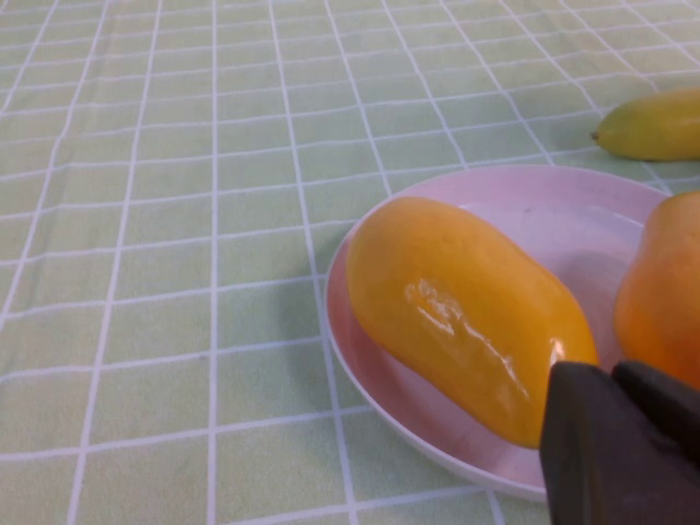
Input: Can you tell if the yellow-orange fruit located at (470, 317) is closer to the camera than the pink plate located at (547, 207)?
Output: Yes.
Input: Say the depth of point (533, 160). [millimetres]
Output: 383mm.
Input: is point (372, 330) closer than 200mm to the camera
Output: No.
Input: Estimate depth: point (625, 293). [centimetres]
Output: 25.2cm.
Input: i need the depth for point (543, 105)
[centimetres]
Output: 42.8cm.
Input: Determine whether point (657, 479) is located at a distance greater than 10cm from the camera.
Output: No.
